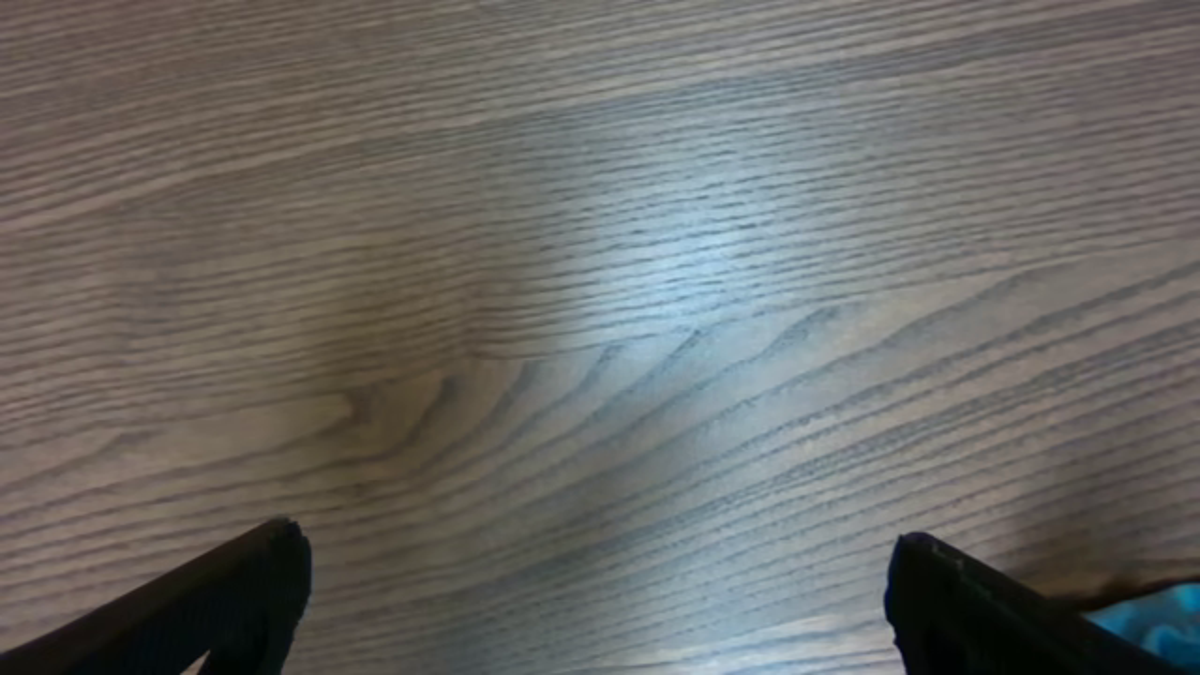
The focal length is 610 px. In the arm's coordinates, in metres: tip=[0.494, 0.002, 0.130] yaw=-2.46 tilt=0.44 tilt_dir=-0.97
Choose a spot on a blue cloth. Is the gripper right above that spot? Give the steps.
Blue cloth: at (1152, 619)
Where the gripper would land: (584, 423)
Gap right in the image: about 0.218 m
Gap up in the image: about -0.074 m
Image right, in the arm's axes = (cos(yaw), sin(yaw)) = (cos(-2.46), sin(-2.46)) = (-0.777, -0.630)
Image up, in the arm's axes = (-sin(yaw), cos(yaw)) = (0.630, -0.777)
Move = gap right * image right + gap up * image up = 0.218 * (-0.777, -0.630) + (-0.074) * (0.630, -0.777) = (-0.216, -0.080) m
Target = tip + move = (0.494, 0.002) + (-0.216, -0.080) = (0.278, -0.078) m
Distance to move = sqrt((-0.216)^2 + (-0.080)^2) = 0.230 m
Lined up (within 0.02 m)? 0.230 >= 0.02, so no
